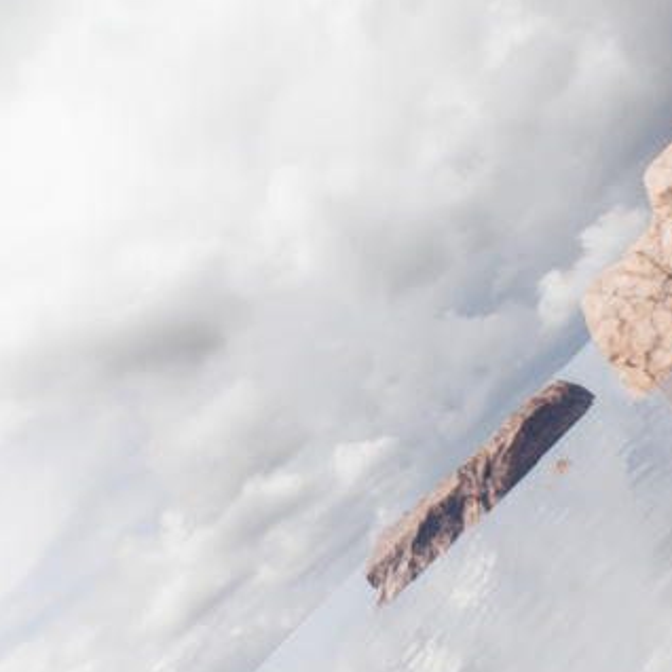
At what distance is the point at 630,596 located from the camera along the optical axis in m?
80.5

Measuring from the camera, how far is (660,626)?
6942 cm

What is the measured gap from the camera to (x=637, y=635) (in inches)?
2839

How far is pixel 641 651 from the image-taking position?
68.7m

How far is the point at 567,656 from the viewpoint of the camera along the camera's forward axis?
3240 inches
